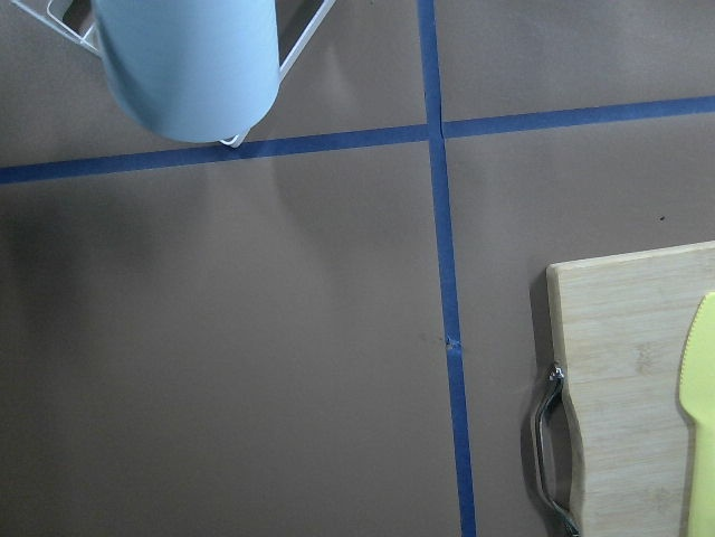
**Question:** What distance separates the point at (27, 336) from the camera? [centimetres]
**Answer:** about 32.5 cm

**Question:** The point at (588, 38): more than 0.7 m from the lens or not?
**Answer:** nope

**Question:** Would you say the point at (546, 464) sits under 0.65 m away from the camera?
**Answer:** yep

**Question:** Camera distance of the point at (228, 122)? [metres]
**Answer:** about 0.216 m

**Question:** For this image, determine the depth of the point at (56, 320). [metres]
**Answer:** about 0.325 m

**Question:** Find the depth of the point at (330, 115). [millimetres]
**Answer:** about 316 mm

